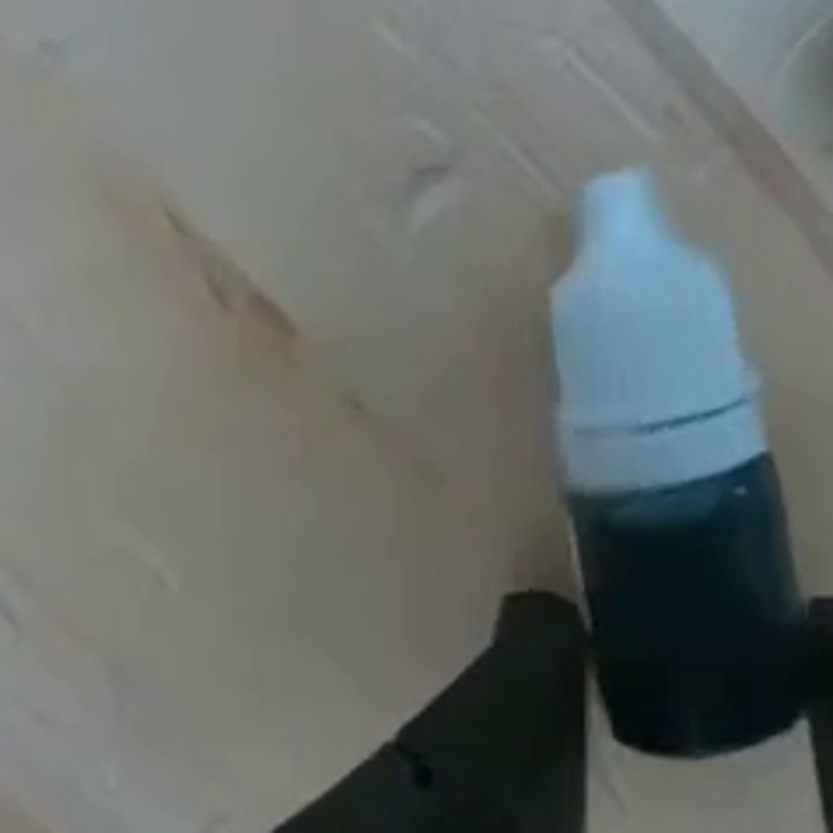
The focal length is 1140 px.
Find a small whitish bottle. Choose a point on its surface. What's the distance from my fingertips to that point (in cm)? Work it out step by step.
Where the fingertips would meet: at (698, 638), depth ≈ 10.9 cm
Small whitish bottle: at (659, 421), depth ≈ 9.4 cm
Forward = object depth - fingertip depth = 9.4 - 10.9 = -1.5 cm
Right of the fingertips ≈ -0.5 cm
Down from the fingertips ≈ -2.0 cm
Total distance = sqrt(forward^2 + right^2 + down^2) = sqrt((-1.5)^2 + (-0.5)^2 + (-2.0)^2) = 2.5 cm
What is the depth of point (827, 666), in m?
0.096
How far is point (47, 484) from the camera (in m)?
0.105
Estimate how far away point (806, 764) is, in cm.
11.6
